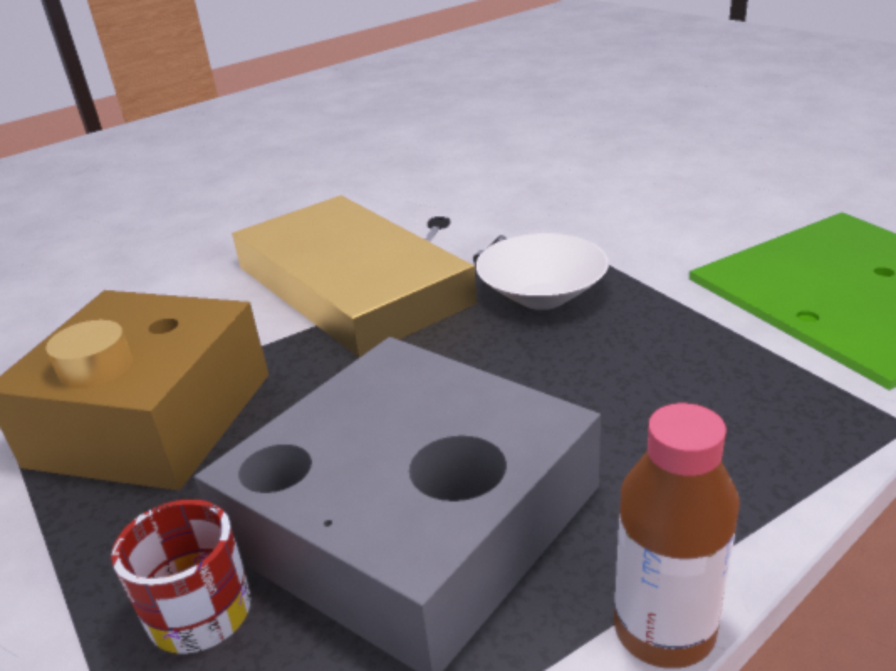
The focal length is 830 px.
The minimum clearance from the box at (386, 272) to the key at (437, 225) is 0.037 meters.
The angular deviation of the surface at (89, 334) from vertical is 90°.
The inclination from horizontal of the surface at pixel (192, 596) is 89°.
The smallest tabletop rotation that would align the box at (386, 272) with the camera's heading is 34°.
